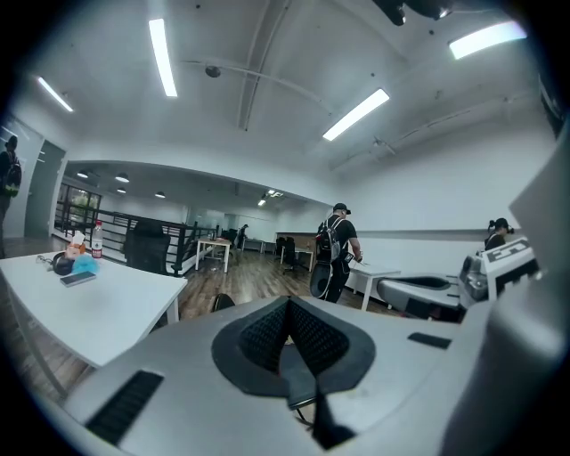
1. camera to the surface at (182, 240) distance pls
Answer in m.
Around 2.34m.
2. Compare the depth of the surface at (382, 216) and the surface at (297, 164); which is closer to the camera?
The surface at (382, 216) is closer.
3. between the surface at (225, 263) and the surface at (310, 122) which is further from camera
The surface at (225, 263) lies farther out.
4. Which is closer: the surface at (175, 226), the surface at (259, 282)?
The surface at (175, 226), it seems.
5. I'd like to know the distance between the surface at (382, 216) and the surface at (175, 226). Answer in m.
Estimated: 4.34m.
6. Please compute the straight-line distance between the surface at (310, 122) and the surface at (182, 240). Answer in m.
Just about 3.63m.
